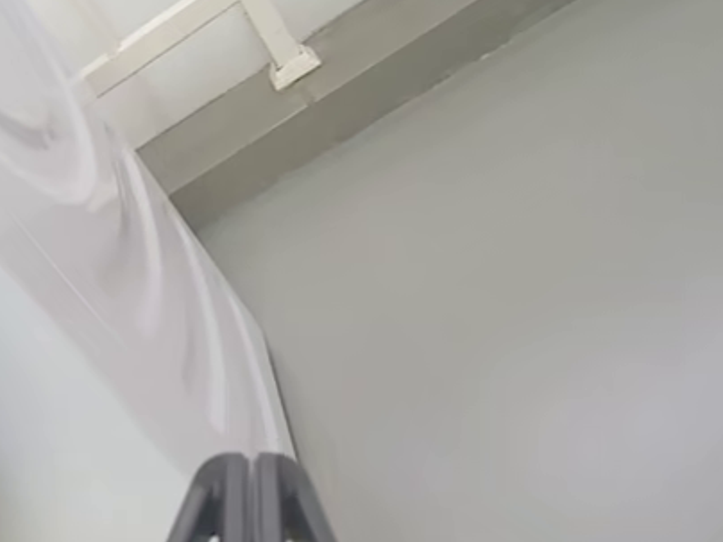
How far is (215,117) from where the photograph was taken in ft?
4.53

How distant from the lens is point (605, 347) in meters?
0.76

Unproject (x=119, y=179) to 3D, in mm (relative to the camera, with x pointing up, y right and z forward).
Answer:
(71, -189, 677)

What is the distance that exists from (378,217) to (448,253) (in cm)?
15.3

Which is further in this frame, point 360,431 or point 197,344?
point 360,431

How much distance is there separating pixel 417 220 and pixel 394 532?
445 mm

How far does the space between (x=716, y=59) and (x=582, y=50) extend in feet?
0.64

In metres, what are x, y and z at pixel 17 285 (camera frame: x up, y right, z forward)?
(-0.006, -0.172, 0.422)

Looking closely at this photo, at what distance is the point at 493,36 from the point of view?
1.28 meters

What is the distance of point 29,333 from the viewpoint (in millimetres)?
433

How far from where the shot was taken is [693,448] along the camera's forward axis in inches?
25.31

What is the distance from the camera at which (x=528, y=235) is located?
936mm

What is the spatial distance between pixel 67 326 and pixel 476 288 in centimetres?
52.7

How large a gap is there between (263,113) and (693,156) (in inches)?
23.98

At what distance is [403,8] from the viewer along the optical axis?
4.426 feet

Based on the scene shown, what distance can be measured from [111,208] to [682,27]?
754 mm

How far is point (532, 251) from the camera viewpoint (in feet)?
2.98

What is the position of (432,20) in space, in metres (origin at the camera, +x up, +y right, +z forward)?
(0.327, 0.085, 1.257)

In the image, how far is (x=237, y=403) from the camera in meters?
0.68
